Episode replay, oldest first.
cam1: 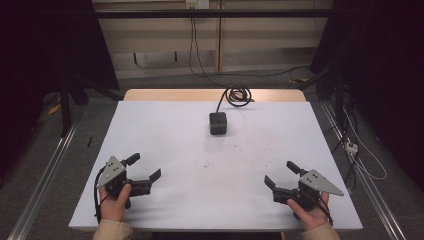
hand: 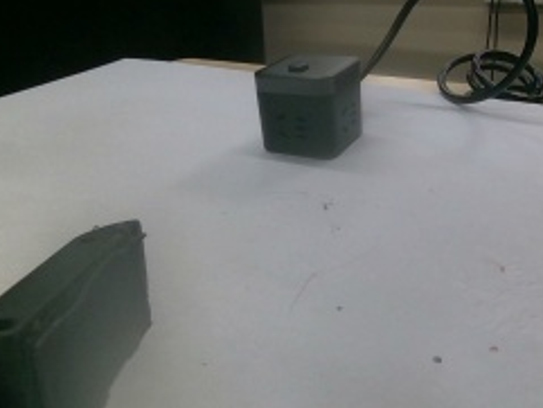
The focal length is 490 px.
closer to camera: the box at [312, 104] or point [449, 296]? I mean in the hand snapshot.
Of the box at [312, 104] and point [449, 296], the one in front from the camera's view is point [449, 296].
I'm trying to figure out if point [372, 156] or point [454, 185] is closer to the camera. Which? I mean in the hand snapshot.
Between point [454, 185] and point [372, 156], the nearer to the camera turns out to be point [454, 185].
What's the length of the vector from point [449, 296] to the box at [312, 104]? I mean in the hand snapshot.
A string stretched from point [449, 296] to the box at [312, 104] would measure 16.4 cm.
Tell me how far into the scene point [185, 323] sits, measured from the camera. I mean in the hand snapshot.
Relative to the camera, point [185, 323] sits at a depth of 21.2 cm.
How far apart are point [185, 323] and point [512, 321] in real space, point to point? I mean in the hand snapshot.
Between point [185, 323] and point [512, 321], the distance is 13.4 cm.
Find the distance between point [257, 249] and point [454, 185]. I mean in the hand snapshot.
From point [257, 249] to point [454, 185] it is 12.4 cm.
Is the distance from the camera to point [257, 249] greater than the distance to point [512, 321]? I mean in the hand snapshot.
yes
